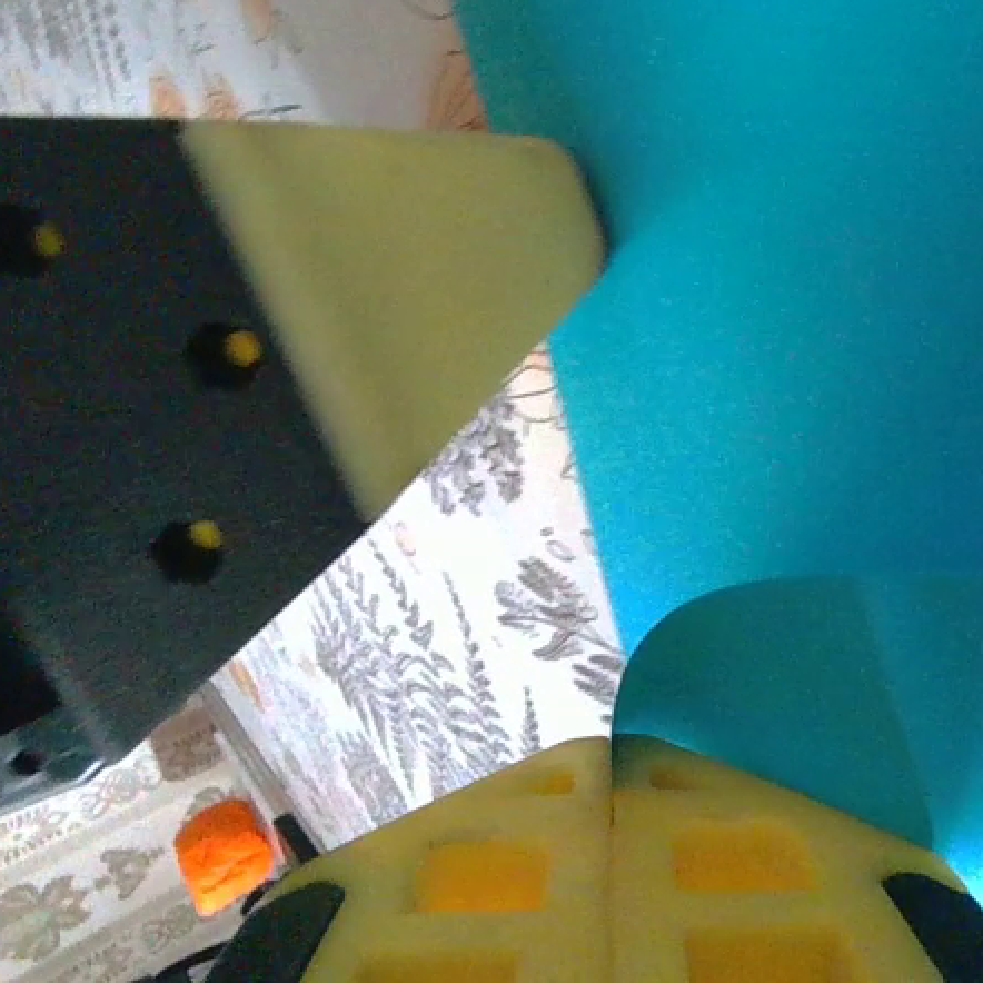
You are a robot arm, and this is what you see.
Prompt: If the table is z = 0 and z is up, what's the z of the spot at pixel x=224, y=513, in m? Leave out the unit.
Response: 0.047

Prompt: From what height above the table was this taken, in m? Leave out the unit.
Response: 0.060

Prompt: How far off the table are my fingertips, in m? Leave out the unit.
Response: 0.021

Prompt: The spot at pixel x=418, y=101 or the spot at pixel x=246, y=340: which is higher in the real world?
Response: spot at pixel x=246, y=340

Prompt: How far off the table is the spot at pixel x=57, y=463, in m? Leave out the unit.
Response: 0.057

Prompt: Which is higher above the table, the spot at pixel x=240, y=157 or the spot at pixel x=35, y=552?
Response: spot at pixel x=35, y=552

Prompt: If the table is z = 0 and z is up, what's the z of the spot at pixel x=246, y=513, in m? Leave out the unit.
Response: 0.045

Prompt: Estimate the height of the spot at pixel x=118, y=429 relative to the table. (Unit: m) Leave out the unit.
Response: 0.052

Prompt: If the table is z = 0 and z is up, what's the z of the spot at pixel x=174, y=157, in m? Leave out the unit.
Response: 0.042

